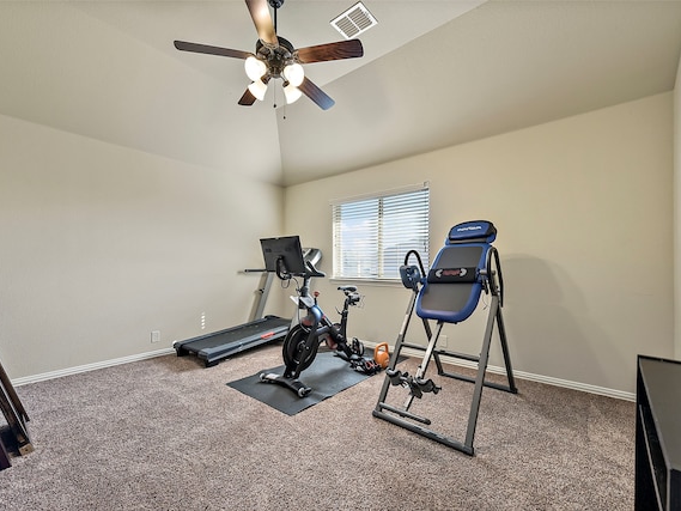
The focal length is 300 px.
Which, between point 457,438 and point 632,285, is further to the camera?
point 632,285

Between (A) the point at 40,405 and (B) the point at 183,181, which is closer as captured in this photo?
(A) the point at 40,405

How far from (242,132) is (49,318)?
3058mm

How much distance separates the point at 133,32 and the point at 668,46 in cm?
431

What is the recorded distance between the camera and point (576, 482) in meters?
1.69

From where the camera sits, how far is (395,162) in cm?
414

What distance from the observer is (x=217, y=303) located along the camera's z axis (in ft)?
14.9

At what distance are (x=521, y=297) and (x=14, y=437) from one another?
14.0ft

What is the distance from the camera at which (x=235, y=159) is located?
448cm

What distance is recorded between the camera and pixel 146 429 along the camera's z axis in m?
2.21

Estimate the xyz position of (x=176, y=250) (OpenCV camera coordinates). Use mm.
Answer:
(-2239, -66, 4109)

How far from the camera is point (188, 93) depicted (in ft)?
11.2

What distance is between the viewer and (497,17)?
2378 mm

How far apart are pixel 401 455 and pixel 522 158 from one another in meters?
3.00

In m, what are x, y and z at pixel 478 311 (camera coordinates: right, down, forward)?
(1.52, 0.62, 3.38)

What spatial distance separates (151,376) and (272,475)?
2190 millimetres

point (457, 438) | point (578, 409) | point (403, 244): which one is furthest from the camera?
point (403, 244)

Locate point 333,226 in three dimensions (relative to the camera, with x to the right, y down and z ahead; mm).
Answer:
(-118, -457, 4815)

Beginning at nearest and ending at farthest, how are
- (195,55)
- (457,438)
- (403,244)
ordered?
1. (457,438)
2. (195,55)
3. (403,244)

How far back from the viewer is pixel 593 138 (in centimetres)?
282

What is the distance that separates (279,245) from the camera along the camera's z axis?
3.19 metres

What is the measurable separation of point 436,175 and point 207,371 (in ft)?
11.6
